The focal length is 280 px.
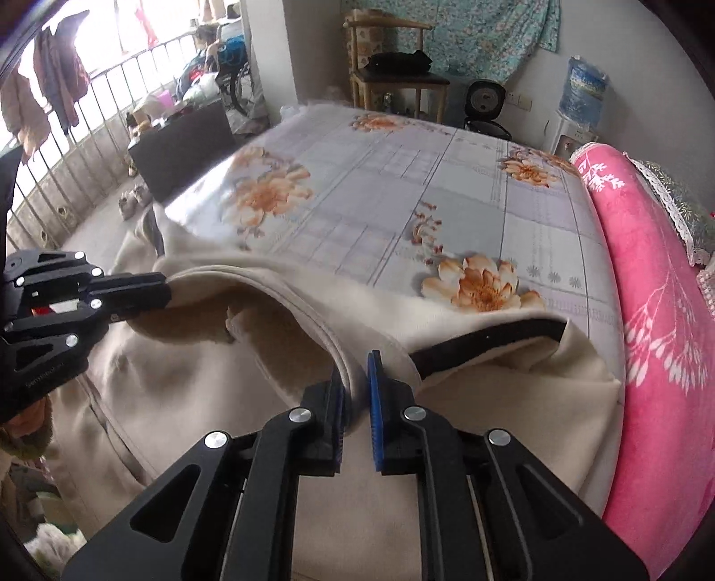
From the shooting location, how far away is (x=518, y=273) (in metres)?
0.230

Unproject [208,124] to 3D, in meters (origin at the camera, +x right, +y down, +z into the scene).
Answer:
(-0.746, -0.878, 1.058)

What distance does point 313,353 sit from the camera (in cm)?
14.0

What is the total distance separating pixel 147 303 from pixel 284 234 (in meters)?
0.170

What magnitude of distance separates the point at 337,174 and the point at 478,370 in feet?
0.950

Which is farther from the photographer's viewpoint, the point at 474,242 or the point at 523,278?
the point at 474,242

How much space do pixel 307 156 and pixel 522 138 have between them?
5.683 ft

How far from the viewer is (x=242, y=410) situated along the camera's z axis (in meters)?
0.164

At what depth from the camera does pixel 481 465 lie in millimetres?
60

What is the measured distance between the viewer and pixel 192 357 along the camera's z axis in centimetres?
18.8

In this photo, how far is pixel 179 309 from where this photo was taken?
5.82 inches

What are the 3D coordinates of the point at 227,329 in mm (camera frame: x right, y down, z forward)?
(-71, 19, 141)

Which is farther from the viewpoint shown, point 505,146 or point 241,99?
point 241,99

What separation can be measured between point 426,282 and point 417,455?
182mm

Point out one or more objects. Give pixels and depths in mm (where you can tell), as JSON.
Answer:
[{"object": "railing", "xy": [67, 148]}, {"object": "fan", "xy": [485, 101], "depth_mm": 1119}, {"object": "sweatshirt", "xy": [224, 380], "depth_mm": 177}, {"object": "rolled pink blanket", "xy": [662, 291]}, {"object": "water dispenser", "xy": [581, 103]}, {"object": "wooden chair", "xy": [393, 80], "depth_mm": 913}]

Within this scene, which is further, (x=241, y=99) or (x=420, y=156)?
(x=241, y=99)

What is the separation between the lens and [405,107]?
58.32 inches

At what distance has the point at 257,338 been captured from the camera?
135mm
